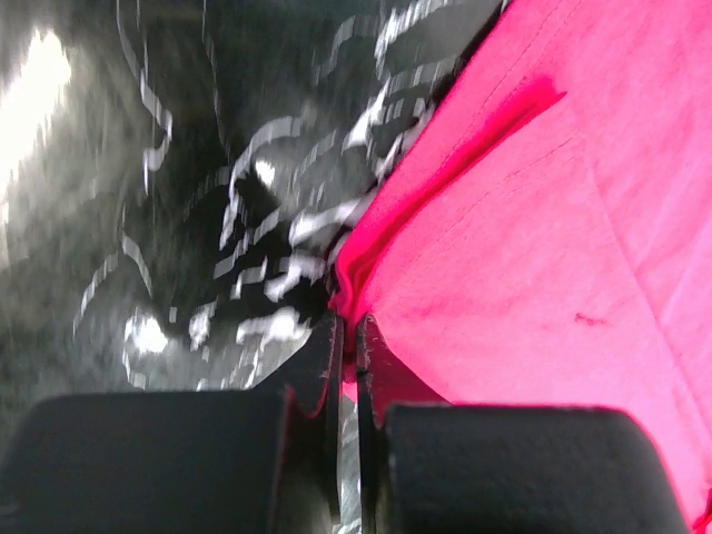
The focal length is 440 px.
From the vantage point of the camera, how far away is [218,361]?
0.464ft

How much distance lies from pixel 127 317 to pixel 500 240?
12.7 cm

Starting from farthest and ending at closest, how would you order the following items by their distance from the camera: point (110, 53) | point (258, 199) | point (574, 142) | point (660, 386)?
point (660, 386) → point (574, 142) → point (258, 199) → point (110, 53)

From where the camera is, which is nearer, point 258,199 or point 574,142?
point 258,199

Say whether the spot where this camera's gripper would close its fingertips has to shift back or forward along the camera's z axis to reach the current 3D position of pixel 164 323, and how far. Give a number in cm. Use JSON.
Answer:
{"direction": "back", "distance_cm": 2.0}

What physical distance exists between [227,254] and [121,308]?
0.03 meters

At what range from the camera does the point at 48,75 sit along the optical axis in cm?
9.6

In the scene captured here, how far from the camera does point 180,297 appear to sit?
0.13 metres

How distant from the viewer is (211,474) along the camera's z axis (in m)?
0.04

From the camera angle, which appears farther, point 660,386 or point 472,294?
point 660,386

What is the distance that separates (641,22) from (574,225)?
73mm

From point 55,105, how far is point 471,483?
114 millimetres

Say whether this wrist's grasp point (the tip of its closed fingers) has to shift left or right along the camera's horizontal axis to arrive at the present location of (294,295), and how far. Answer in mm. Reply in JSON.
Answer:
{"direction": "left", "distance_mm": 19}

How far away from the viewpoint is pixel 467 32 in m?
0.13

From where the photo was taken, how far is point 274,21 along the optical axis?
0.11 m

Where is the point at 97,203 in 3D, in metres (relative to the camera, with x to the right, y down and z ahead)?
(-0.066, -0.017, 0.110)

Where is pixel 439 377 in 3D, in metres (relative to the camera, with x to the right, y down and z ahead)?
(0.017, 0.022, 0.091)

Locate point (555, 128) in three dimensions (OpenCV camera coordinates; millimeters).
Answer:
(70, -50, 152)

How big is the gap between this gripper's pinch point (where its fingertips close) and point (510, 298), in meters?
0.07

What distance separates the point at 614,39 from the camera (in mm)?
147

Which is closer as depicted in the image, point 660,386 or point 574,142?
point 574,142

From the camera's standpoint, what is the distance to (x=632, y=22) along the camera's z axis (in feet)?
0.48

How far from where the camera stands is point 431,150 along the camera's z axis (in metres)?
0.14

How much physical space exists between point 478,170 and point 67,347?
137mm

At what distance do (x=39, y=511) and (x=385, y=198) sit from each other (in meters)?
0.12

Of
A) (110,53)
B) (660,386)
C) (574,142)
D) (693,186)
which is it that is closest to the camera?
(110,53)

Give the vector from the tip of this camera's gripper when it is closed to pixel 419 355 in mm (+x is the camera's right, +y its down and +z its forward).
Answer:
(26, 13, 16)
